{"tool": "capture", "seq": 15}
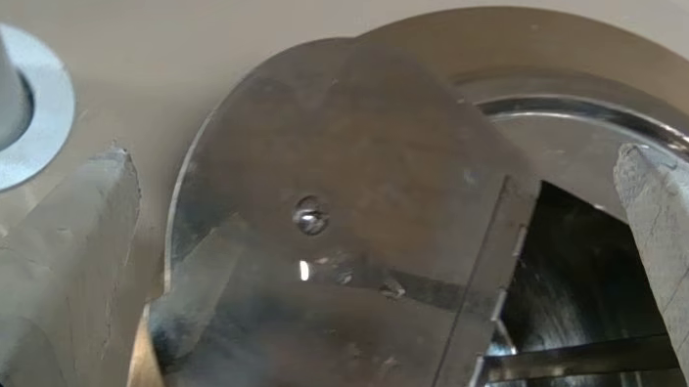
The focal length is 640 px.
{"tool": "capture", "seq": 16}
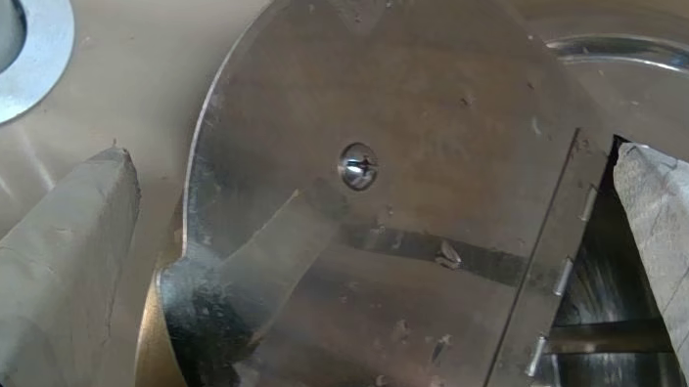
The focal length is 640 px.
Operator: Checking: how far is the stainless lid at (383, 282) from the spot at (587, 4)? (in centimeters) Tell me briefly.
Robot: approx 13.1 centimeters
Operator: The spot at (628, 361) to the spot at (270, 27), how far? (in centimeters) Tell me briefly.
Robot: Just about 14.4 centimeters.
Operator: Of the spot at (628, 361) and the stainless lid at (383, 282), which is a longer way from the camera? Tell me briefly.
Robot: The more distant is the spot at (628, 361).
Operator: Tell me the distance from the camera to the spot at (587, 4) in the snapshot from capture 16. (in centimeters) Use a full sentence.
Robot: The camera is 22.1 centimeters from the spot at (587, 4) in the snapshot from capture 16.
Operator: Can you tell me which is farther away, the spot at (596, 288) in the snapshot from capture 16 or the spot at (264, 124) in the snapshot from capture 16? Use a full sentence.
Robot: The spot at (596, 288) in the snapshot from capture 16 lies farther out.
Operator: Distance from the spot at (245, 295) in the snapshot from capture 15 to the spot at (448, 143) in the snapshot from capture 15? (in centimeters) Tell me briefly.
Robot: Best guess: 8.9 centimeters.
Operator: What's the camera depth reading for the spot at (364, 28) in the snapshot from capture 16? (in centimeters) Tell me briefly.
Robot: Approximately 15.2 centimeters.
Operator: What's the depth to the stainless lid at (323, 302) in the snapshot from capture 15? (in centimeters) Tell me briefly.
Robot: That's 18.2 centimeters.
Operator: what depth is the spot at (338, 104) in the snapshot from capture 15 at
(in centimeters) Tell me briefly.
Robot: Maybe 19.0 centimeters.
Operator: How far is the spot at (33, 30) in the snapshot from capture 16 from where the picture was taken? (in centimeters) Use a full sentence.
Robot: The spot at (33, 30) in the snapshot from capture 16 sits about 17.3 centimeters away.
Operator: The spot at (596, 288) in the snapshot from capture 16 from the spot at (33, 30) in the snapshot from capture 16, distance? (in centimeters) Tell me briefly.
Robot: Roughly 18.1 centimeters.
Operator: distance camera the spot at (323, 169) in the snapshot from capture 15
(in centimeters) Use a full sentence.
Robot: The camera is 18.5 centimeters from the spot at (323, 169) in the snapshot from capture 15.
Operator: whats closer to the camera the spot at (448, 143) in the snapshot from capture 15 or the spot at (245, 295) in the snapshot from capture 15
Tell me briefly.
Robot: That's the spot at (245, 295) in the snapshot from capture 15.
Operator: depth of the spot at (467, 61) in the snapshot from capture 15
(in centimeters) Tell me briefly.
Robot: Depth: 25.2 centimeters.
